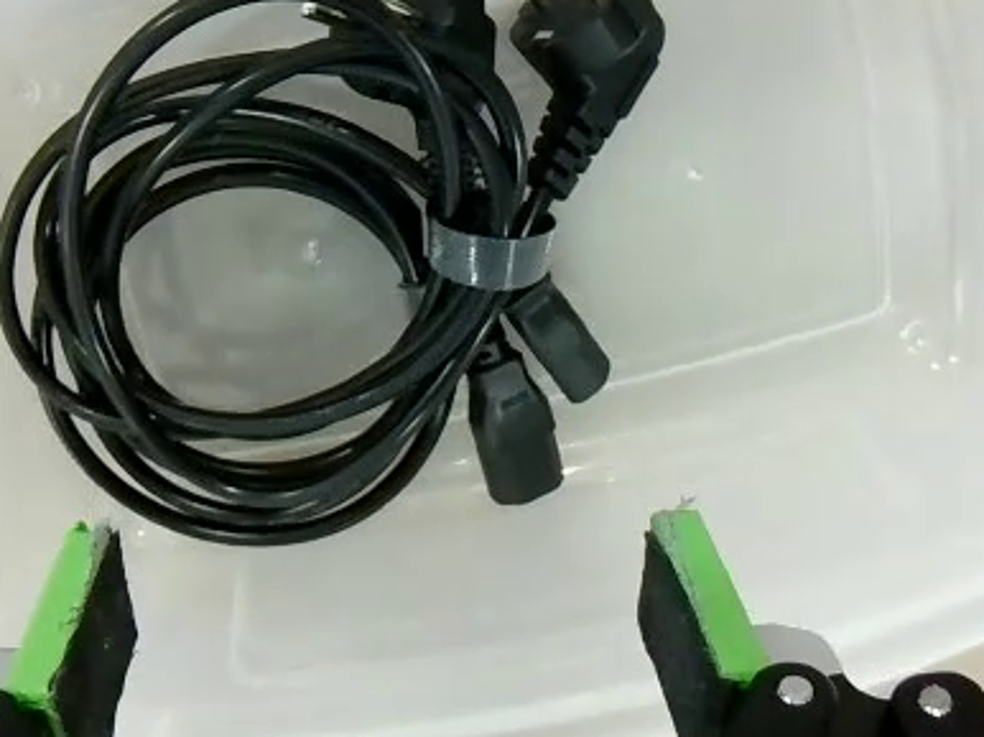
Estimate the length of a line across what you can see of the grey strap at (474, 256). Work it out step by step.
True span ≈ 2.8 cm
Edge pixels: (429, 253), (548, 263)
Span in the image = √((548 − 429)² + (263 − 253)²) = 119 px
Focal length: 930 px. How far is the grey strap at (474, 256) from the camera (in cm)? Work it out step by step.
Distance from the camera = focal length × true span / span in the image = 930 × 2.8 / 119 = 21.9 cm
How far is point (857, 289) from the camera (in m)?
0.267
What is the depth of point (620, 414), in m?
0.282
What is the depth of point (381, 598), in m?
0.251
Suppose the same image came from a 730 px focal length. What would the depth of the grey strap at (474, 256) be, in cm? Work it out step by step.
Distance from the camera = focal length × true span / span in the image = 730 × 2.8 / 119 = 17.2 cm
